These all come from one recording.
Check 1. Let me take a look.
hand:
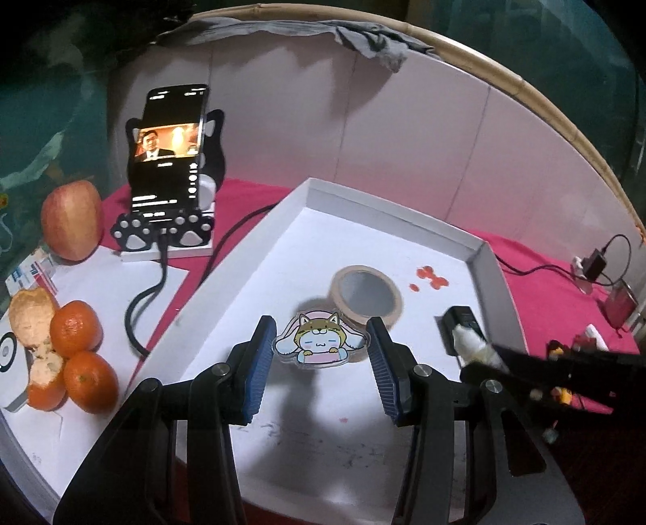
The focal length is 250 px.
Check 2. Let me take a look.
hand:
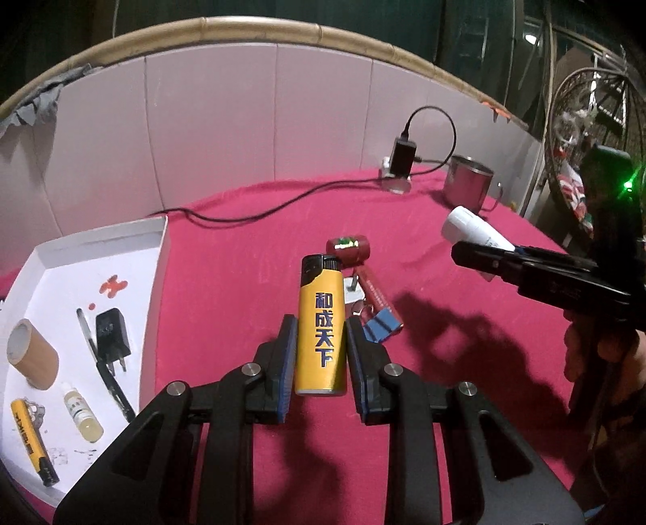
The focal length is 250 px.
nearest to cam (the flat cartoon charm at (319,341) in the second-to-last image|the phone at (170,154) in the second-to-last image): the flat cartoon charm
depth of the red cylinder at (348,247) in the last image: 0.251 m
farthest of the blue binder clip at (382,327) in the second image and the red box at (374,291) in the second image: the red box
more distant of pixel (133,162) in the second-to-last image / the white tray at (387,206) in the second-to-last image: the white tray at (387,206) in the second-to-last image
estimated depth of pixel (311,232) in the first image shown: 0.280 m
